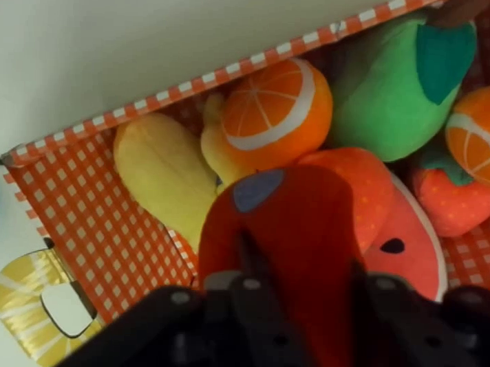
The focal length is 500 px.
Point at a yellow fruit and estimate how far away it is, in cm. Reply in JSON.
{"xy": [164, 169], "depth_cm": 27.8}
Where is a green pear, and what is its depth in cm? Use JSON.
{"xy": [390, 86], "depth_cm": 22.9}
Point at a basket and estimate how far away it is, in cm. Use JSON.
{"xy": [177, 93], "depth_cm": 20.9}
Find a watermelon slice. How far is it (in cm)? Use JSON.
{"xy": [407, 251], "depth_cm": 26.3}
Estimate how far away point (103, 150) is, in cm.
30.1
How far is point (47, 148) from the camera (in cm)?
23.0
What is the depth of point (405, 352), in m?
0.094
